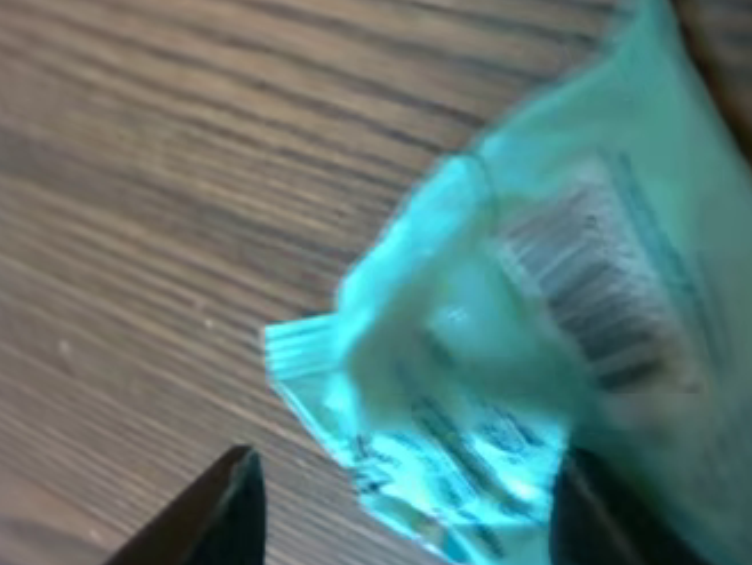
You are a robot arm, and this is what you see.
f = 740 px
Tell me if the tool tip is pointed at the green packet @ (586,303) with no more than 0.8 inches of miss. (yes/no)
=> no
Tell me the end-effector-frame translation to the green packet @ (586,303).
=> right: 0.9 inches, up: 0.8 inches, forward: 0.4 inches
